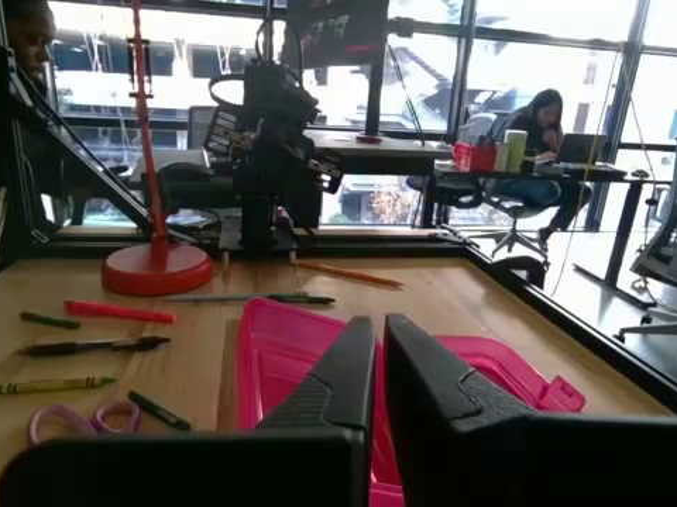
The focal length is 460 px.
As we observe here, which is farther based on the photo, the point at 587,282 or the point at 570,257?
the point at 570,257

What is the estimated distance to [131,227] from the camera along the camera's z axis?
78.4cm

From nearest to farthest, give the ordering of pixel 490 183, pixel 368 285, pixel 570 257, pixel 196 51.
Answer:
pixel 368 285 → pixel 490 183 → pixel 196 51 → pixel 570 257

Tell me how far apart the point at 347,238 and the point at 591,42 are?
11.675ft

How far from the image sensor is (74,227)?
2.485ft

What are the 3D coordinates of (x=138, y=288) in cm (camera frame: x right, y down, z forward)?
(-25.6, 4.4, 57.9)

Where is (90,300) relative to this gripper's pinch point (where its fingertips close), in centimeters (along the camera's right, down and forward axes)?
(-31.3, 3.9, 44.4)

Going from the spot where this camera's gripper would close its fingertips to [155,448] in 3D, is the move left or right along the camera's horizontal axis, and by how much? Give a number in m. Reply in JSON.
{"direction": "left", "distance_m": 0.023}

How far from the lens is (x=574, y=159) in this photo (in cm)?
253.5

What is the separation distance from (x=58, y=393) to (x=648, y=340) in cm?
275.1

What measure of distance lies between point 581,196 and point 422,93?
1491mm

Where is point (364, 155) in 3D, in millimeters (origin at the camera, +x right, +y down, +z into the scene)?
(63, -238, 1115)

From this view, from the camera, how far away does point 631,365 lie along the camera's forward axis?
1.547ft

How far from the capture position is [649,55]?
11.459ft

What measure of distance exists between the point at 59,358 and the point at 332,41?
1021 mm

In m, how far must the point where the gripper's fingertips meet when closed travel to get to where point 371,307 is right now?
0.487

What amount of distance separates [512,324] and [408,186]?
2551mm

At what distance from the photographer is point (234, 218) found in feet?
2.787

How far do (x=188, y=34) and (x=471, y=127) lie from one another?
2016 millimetres

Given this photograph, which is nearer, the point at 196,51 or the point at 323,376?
the point at 323,376

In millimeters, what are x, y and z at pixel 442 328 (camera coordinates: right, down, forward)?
(124, 91, 550)

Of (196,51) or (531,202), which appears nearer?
(531,202)

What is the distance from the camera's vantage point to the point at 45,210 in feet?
2.281

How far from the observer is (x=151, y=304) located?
553mm

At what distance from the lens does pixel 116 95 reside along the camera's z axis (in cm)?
314.2

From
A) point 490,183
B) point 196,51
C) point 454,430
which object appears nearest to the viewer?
point 454,430

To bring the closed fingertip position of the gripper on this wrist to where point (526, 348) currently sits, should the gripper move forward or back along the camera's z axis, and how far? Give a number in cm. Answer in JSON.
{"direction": "forward", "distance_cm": 40.5}
